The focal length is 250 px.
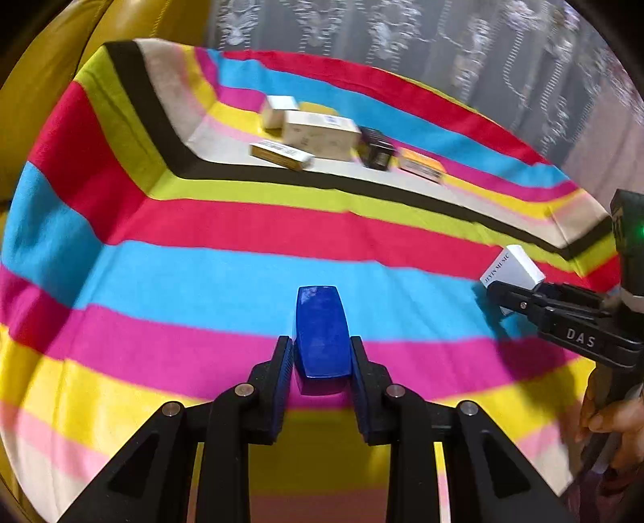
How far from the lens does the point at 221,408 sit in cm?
6.6

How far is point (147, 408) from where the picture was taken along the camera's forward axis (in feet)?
0.30

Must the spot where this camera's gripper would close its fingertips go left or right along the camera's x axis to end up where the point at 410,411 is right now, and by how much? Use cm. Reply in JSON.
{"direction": "right", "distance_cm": 2.9}

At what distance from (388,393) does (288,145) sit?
0.31 meters

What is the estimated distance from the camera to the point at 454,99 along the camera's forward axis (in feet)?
1.15

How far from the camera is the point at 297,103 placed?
31.6 centimetres

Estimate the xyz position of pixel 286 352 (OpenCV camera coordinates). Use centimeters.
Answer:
(-1.4, 3.4, 10.7)

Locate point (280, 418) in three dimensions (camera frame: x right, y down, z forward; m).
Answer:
(-0.013, 0.050, 0.077)

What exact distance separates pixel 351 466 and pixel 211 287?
132mm

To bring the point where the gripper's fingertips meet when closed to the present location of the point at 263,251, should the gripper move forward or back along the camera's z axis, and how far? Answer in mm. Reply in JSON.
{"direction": "forward", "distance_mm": 47}

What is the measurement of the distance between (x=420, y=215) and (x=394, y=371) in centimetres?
19.3

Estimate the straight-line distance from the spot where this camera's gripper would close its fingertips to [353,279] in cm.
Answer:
6.1

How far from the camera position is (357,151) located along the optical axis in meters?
0.34

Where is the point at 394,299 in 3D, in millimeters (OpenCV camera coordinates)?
(54, 16, 169)

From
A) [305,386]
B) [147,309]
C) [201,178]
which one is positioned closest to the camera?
[305,386]

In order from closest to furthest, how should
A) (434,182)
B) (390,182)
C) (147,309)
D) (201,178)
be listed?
(147,309) → (201,178) → (390,182) → (434,182)

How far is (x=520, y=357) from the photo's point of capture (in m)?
0.15

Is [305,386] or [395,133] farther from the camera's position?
[395,133]

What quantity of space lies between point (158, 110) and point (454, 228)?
0.36m

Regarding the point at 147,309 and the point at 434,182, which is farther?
the point at 434,182

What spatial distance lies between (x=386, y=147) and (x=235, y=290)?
28.4cm

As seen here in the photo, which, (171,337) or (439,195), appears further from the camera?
(439,195)

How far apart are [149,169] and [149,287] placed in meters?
0.13

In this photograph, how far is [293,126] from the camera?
0.27m

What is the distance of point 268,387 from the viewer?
0.08 metres

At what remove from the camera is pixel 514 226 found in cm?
34.1

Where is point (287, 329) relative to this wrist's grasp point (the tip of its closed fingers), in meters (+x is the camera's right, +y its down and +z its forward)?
(-0.017, -0.004, 0.010)
